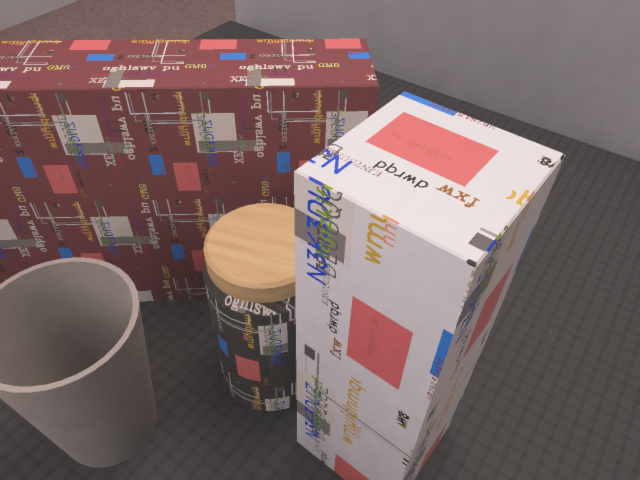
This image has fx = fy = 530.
From the viewpoint of this shot, is the cup at x=66, y=340 under 430 millimeters away? Return a boolean. true
Distance to the spot at pixel x=305, y=378 exceeds distance to the box at x=404, y=277 by how much? Tell me briefly. Looks like 95 millimeters.
Identify whichever of the spot at pixel x=420, y=161 and the jar at x=254, y=303 lies farther from the camera. Tell me briefly. The jar at x=254, y=303, it's more distant.
Could you figure out which of the spot at pixel x=83, y=99 and the spot at pixel x=286, y=428 is farther away? Tell me briefly. The spot at pixel x=286, y=428 sits farther back.
Let me know the depth of the spot at pixel x=227, y=85. Tell me briefly. Roughly 288 millimeters.
camera to the spot at pixel x=162, y=158 distance pls
Tell me briefly. Maybe 317 millimeters.
i need the depth for the spot at pixel x=42, y=116
Tell me briefly. It's roughly 292 millimeters from the lens.
